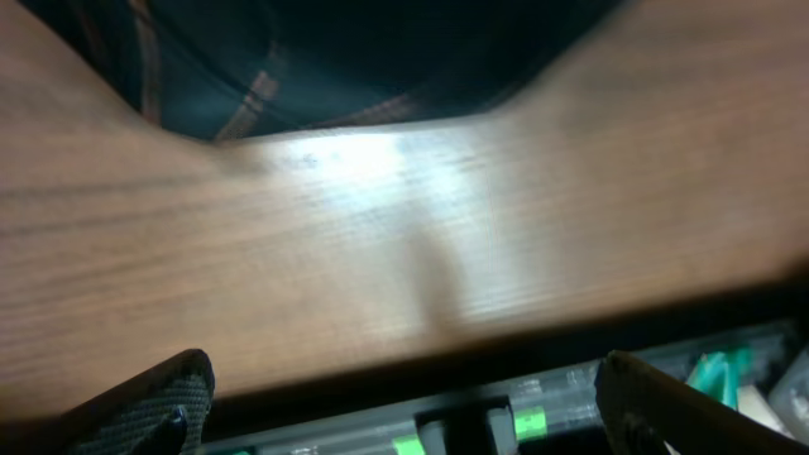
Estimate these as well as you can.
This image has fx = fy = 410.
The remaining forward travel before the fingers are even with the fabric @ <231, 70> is 3.6 cm.
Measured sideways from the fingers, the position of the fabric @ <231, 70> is 4.2 cm left.
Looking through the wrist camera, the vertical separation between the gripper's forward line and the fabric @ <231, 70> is 6.3 cm up.
